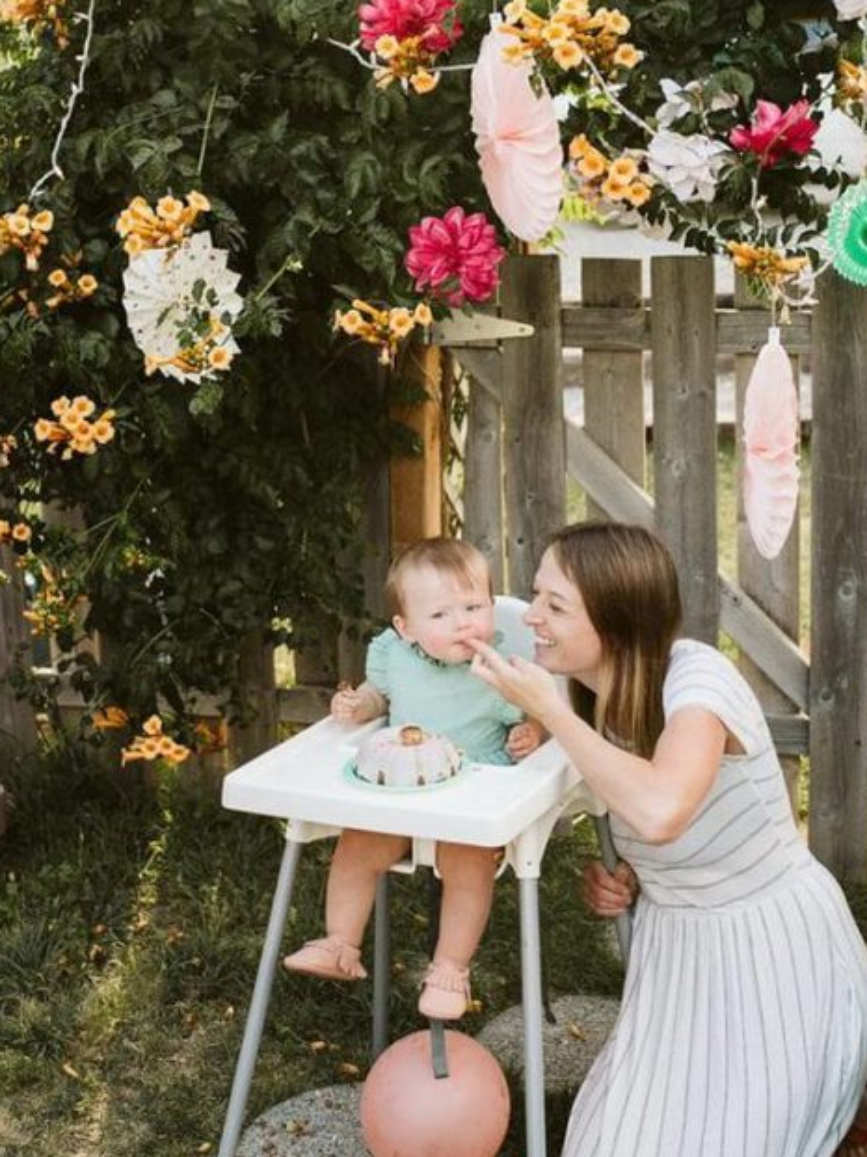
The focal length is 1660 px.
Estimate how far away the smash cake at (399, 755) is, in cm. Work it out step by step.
Opposite edges: (353, 759), (461, 759)
Actual span ≈ 16.6 cm
Span in pixels = 461 − 353 = 108 px
Depth = focal length × actual span ÷ span in pixels = 1660 × 16.6 ÷ 108 = 255.1 cm
